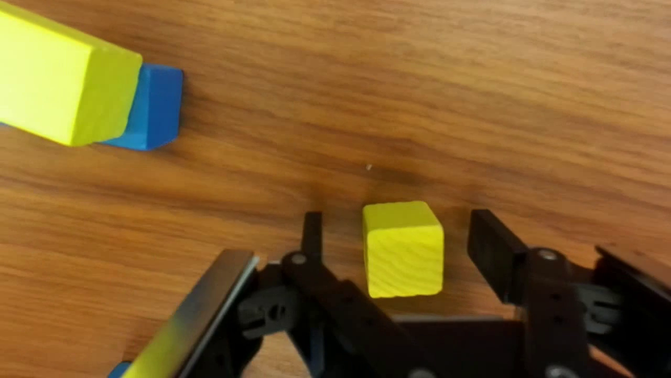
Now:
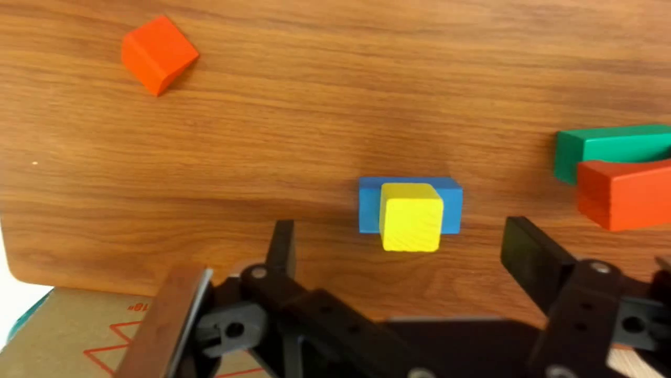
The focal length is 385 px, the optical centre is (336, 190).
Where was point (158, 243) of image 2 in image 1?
out of view
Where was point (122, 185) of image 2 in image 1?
out of view
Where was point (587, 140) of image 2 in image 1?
hidden
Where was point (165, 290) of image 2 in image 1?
on the gripper
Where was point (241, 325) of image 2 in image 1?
on the gripper
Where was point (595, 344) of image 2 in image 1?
on the gripper
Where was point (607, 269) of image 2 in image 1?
on the gripper
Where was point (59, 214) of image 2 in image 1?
out of view
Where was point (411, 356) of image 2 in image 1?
on the gripper
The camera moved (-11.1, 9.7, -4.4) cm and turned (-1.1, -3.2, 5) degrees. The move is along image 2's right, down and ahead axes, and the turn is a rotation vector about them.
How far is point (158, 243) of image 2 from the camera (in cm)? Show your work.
Same point in image 1: out of view, so can't triangulate
Depth by eye ≈ 28.8 cm
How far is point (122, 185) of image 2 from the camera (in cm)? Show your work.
Same point in image 1: out of view, so can't triangulate
Depth by eye ≈ 27.4 cm
